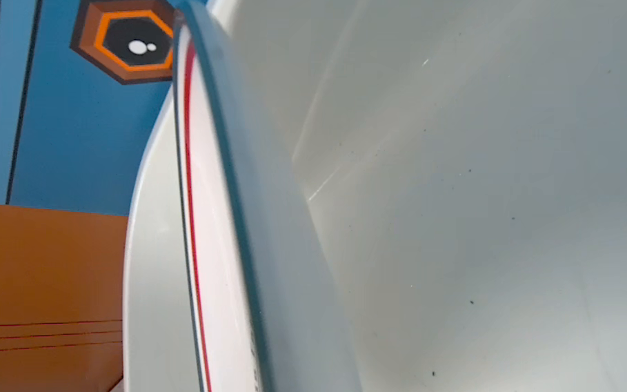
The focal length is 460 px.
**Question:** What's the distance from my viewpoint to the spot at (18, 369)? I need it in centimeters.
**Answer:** 54.1 cm

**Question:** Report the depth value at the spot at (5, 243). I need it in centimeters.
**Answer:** 31.1 cm

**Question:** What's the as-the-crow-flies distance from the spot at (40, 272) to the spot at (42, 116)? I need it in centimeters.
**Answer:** 17.1 cm

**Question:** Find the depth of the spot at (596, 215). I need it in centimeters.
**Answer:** 13.7 cm

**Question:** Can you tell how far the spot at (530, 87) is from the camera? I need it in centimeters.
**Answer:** 15.9 cm

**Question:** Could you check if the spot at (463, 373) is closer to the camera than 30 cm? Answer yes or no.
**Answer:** yes

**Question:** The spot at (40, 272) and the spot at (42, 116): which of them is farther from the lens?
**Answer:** the spot at (40, 272)

